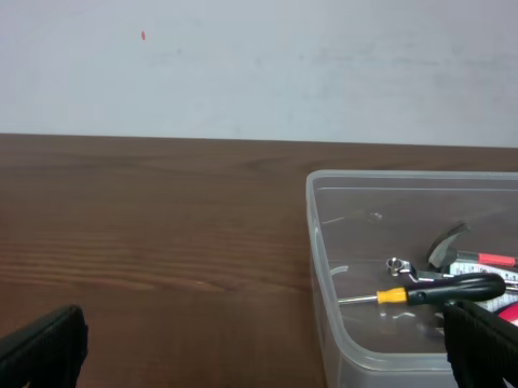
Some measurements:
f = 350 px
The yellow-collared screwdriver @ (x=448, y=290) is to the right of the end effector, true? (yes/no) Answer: Yes
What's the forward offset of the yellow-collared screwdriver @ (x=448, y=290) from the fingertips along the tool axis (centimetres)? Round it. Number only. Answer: 15
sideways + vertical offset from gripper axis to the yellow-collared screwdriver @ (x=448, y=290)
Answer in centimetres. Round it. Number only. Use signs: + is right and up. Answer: [14, -12]
